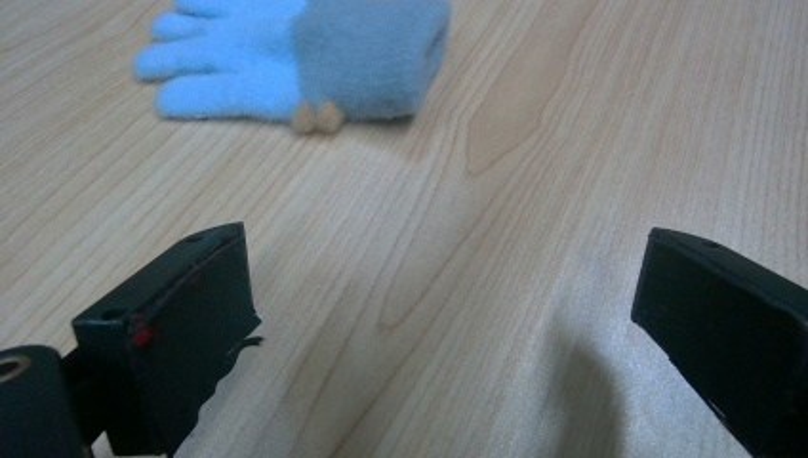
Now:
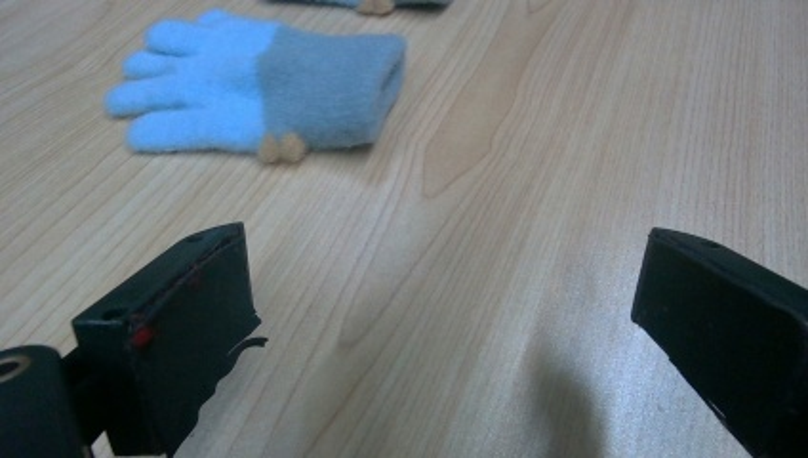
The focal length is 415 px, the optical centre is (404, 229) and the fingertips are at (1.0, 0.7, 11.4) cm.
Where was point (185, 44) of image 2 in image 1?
[216, 5]
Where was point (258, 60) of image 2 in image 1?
[293, 22]
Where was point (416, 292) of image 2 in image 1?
[460, 275]
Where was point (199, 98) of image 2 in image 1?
[230, 62]
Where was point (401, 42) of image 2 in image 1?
[446, 7]
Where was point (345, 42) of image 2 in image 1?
[387, 6]
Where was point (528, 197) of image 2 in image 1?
[581, 177]
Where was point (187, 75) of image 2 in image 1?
[218, 37]
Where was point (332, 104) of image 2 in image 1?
[373, 71]
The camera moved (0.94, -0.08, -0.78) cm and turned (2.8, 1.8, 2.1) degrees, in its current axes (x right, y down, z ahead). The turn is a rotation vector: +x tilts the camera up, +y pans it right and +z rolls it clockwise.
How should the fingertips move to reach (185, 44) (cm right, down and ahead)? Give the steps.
Match in image 1: (216, 5)
Lens distortion: small
Without the rotation = (216, 5) rotated by (-2.8, -1.8, -2.1) degrees = (197, 35)
Disparity in x = 197 - 185 = 12 px
Pixels from centre = 197 - 404 = -207 px
Depth = (focal length * move right - pixels from centre * move ahead) / disparity = (415 * 0.94 - (-207) * (-0.78)) / 12 = (390.1 - 161.46) / 12 = 228.64 / 12 = 19.1 cm
Right of the camera = (x - centre x) * depth / focal length = (185 - 404) * 19.1 / 415 = -10.1 cm
Down from the camera = (y - centre y) * depth / focal length = (44 - 229) * 19.1 / 415 = -8.5 cm
From the fingertips = (right, down, depth) - fingertips = (-10.1, -8.5, 19.1) - (1.0, 0.7, 11.4) = (-11.1, -9.2, 7.7) cm
Between the fingers? no
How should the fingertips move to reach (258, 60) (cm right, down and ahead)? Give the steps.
Match in image 1: (293, 22)
Lens distortion: small
Without the rotation = (293, 22) rotated by (-2.8, -1.8, -2.1) degrees = (275, 49)
Disparity in x = 275 - 258 = 17 px
Pixels from centre = 275 - 404 = -129 px
Depth = (focal length * move right - pixels from centre * move ahead) / disparity = (415 * 0.94 - (-129) * (-0.78)) / 17 = (390.1 - 100.62) / 17 = 289.48 / 17 = 17.0 cm
Right of the camera = (x - centre x) * depth / focal length = (258 - 404) * 17.0 / 415 = -6.0 cm
Down from the camera = (y - centre y) * depth / focal length = (60 - 229) * 17.0 / 415 = -6.9 cm
From the fingertips = (right, down, depth) - fingertips = (-6.0, -6.9, 17.0) - (1.0, 0.7, 11.4) = (-7.0, -7.6, 5.6) cm
Between the fingers? no
